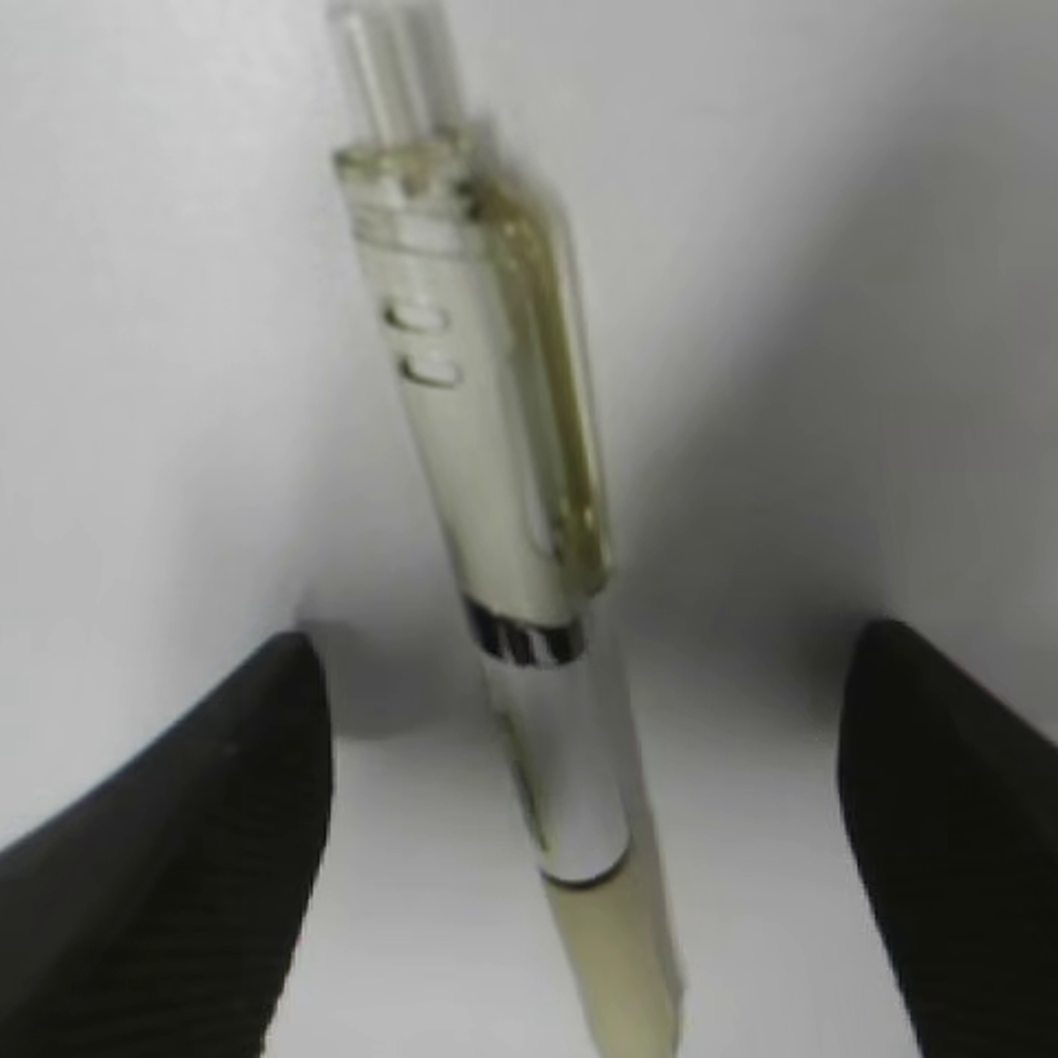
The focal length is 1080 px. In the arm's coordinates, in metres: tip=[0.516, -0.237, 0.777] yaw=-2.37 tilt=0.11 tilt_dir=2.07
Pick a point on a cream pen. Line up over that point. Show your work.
Cream pen: pixel (519, 552)
Going straight down, the gripper lands at: (589, 714)
Error right in the picture: about -0.007 m
Error up in the picture: about 0.026 m
Picture right, in the arm's axes = (cos(yaw), sin(yaw)) = (cos(-2.37), sin(-2.37)) = (-0.717, -0.697)
Picture up, in the arm's axes = (-sin(yaw), cos(yaw)) = (0.697, -0.717)
Move = error right * picture right + error up * picture up = -0.007 * (-0.717, -0.697) + 0.026 * (0.697, -0.717) = (0.023, -0.014) m
Target = tip + move = (0.516, -0.237) + (0.023, -0.014) = (0.539, -0.251) m
Length of the move = sqrt(0.023^2 + (-0.014)^2) = 0.027 m
Lined up before the move (within 0.02 m)? 0.027 >= 0.02, so no
